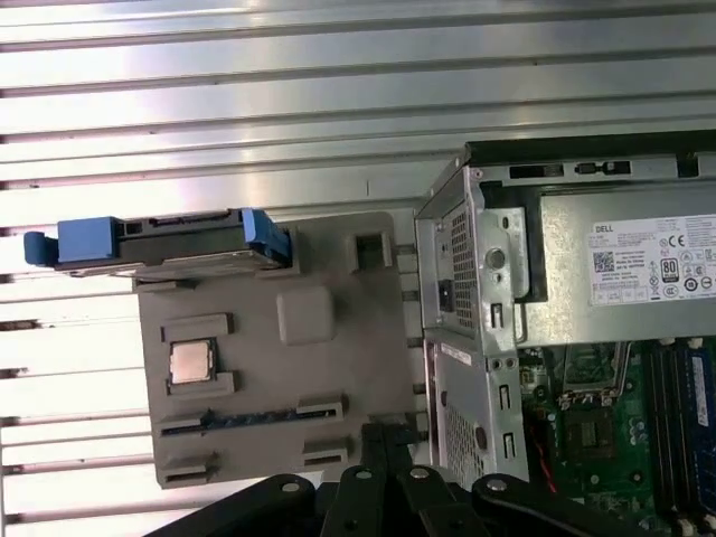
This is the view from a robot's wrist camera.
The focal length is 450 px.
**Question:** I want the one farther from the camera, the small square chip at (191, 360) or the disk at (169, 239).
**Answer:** The small square chip

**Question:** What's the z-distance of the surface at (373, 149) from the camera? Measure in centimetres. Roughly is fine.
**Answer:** 38 centimetres

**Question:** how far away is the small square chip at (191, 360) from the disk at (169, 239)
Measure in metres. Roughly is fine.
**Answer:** 0.16 metres

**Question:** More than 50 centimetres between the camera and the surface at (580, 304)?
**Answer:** No

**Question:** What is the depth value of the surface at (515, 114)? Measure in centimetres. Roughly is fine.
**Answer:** 39 centimetres

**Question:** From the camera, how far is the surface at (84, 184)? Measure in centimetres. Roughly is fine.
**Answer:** 38 centimetres

